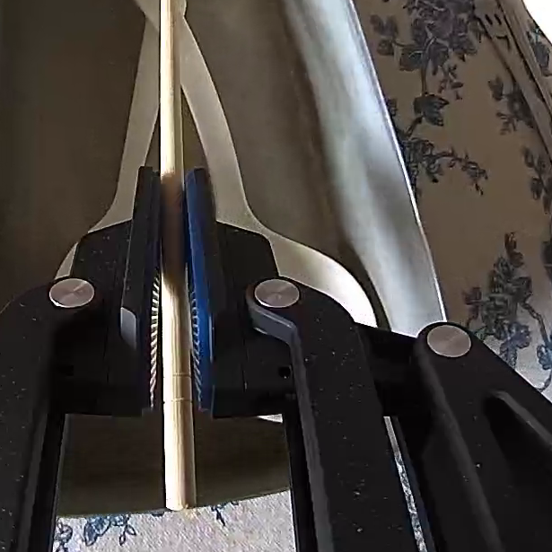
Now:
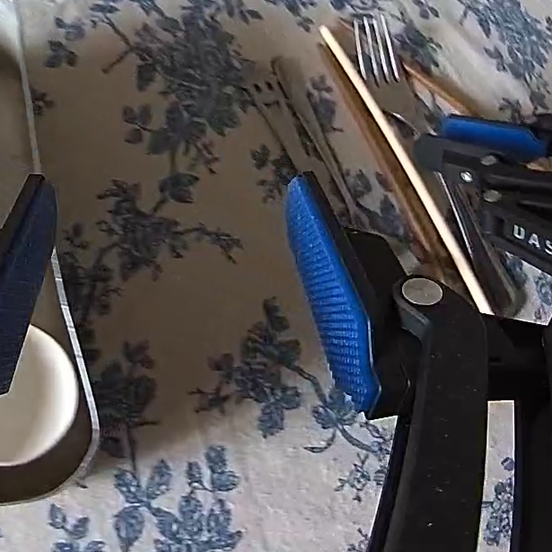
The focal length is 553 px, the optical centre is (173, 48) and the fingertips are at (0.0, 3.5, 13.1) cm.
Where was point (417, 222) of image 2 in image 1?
out of view
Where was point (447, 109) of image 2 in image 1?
out of view
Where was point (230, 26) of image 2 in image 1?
out of view
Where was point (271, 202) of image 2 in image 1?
[507, 134]
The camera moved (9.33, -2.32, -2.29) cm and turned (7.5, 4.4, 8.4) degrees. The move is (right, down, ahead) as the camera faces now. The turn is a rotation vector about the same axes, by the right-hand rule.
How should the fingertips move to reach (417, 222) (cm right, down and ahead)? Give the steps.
Same point in image 1: out of view, so can't triangulate
Depth ≈ 23.1 cm
Right of the camera ≈ 11.4 cm
Down from the camera ≈ 8.1 cm
From the fingertips = (right, down, depth) − fingertips = (11.4, 8.1, 23.1) − (0.0, 3.5, 13.1) = (11.4, 4.6, 10.0) cm
Is that point where the fingertips would close? no
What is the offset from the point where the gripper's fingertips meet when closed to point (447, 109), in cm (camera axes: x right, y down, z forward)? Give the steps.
Same point in image 1: out of view, so can't triangulate
Depth ≈ 28.0 cm
Right of the camera ≈ 15.3 cm
Down from the camera ≈ 3.4 cm
From the fingertips = (right, down, depth) − fingertips = (15.3, 3.4, 28.0) − (0.0, 3.5, 13.1) = (15.3, -0.1, 14.9) cm
Is that point where the fingertips would close? no
